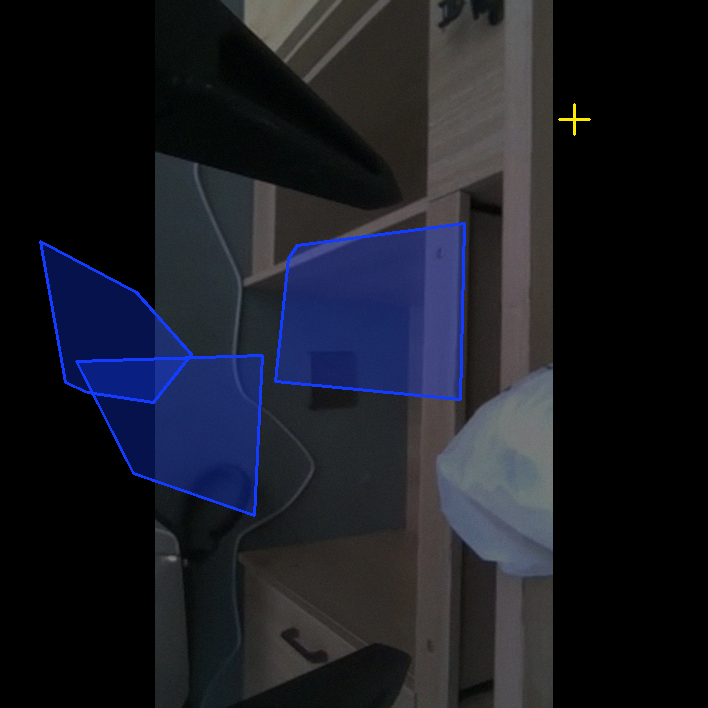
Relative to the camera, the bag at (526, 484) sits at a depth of 13.0 in.
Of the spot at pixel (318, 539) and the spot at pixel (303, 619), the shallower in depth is the spot at pixel (303, 619).
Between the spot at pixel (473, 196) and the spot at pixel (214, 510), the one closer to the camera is the spot at pixel (473, 196).
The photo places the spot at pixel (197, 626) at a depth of 39.1 in.
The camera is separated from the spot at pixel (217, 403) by 40.2 in.
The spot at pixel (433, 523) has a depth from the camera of 21.1 in.
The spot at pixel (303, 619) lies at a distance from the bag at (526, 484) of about 21.7 in.
